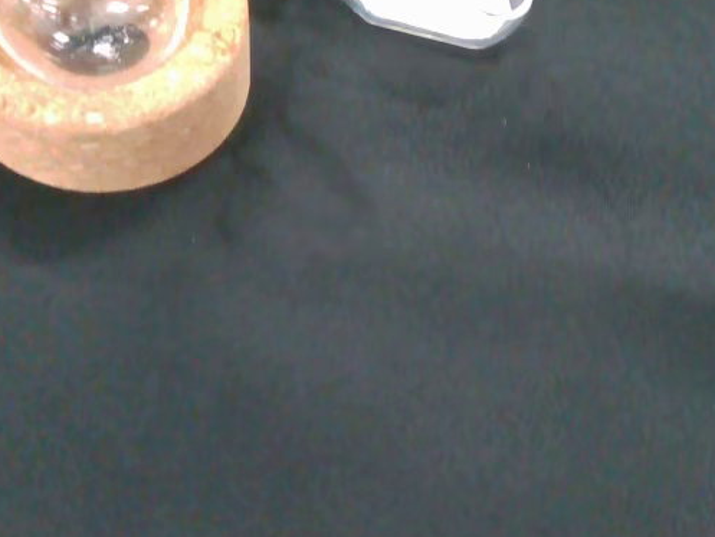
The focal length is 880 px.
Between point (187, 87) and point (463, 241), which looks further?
point (463, 241)

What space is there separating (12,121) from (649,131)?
0.176 meters

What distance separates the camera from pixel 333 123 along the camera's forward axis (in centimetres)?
25.0

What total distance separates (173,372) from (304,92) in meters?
0.090

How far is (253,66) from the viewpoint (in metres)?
0.255

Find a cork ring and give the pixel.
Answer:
(81,114)

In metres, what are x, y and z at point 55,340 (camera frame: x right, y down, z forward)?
(-0.072, 0.017, 0.213)

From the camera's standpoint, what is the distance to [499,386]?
221mm

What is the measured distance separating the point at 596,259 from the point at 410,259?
0.052 meters

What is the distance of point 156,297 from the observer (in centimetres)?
22.1

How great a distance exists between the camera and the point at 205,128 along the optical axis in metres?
0.229

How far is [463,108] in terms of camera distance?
0.257 metres

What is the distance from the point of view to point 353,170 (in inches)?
9.58

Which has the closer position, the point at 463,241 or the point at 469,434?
the point at 469,434

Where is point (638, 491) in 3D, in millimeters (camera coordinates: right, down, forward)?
(68, 54, 213)

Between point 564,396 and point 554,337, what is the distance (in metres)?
0.016

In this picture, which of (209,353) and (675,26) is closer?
(209,353)

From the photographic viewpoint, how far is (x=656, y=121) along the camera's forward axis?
262 mm
